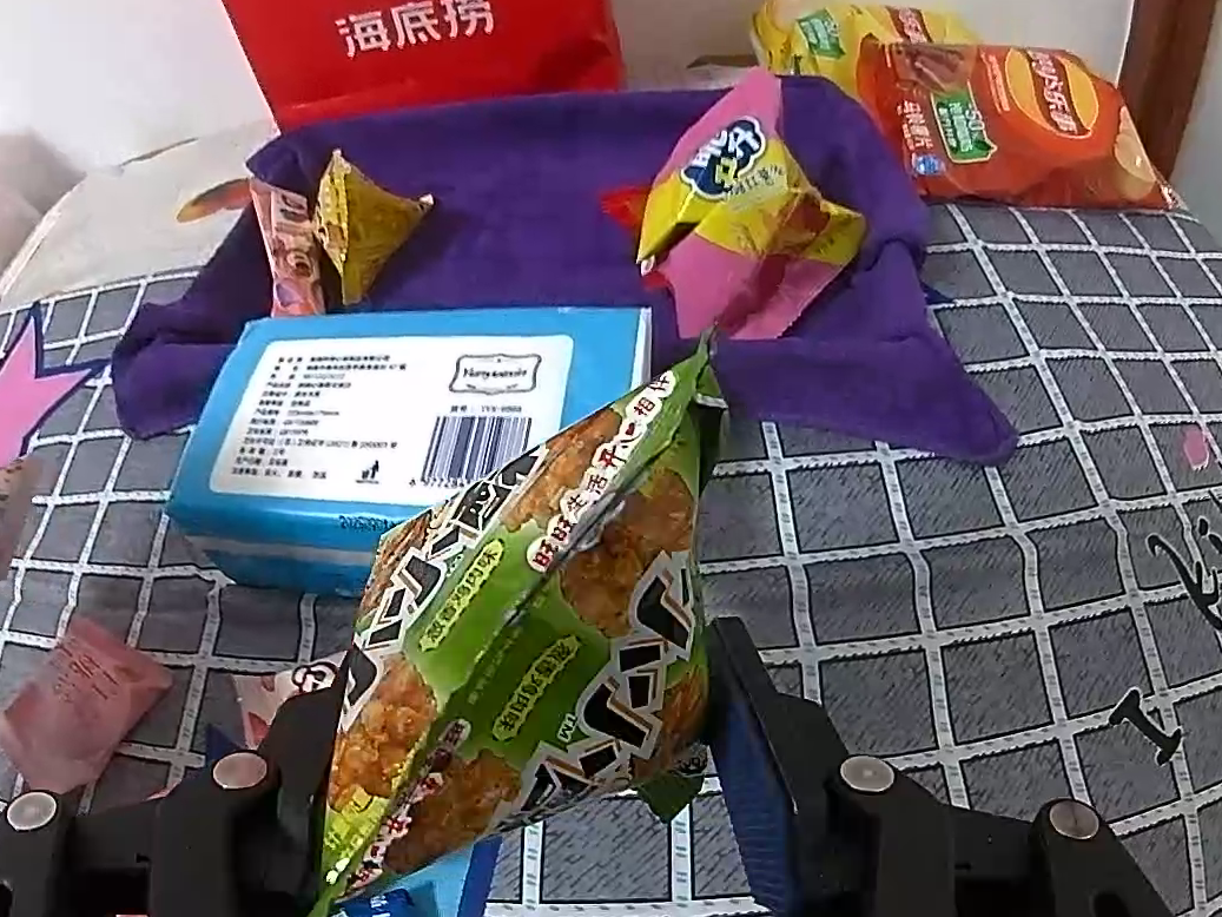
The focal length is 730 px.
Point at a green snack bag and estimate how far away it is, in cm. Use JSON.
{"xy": [529, 622], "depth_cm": 7.4}
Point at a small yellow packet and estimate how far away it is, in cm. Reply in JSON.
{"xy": [360, 223], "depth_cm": 32.6}
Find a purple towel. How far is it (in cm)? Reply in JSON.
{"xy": [516, 176], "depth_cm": 39.2}
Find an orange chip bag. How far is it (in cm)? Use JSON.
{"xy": [982, 121], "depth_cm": 31.3}
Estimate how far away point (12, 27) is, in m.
0.42
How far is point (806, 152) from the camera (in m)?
0.35
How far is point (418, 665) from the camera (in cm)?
7.6
